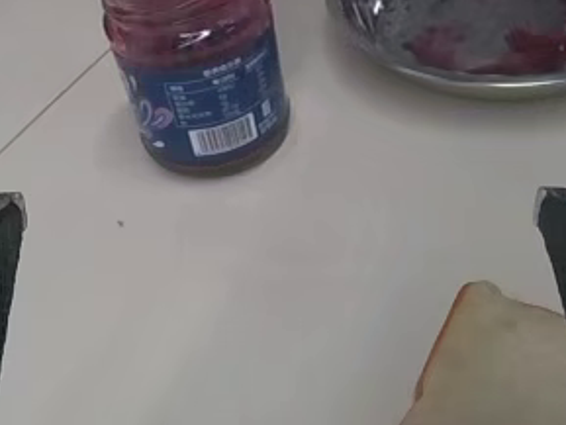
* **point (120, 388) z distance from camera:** 23.6cm
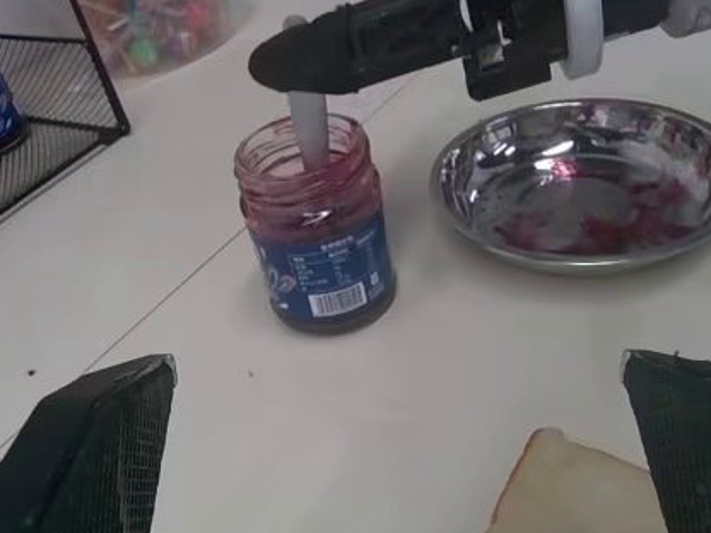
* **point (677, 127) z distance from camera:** 33.7cm
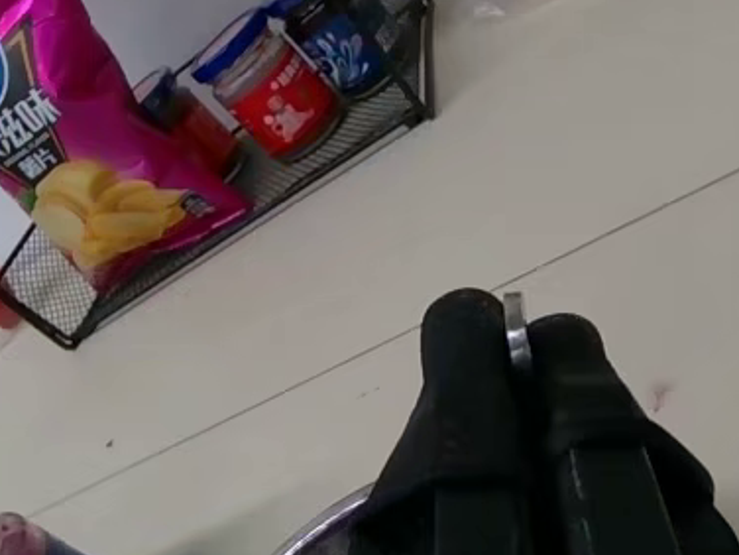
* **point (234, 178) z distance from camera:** 57.6cm
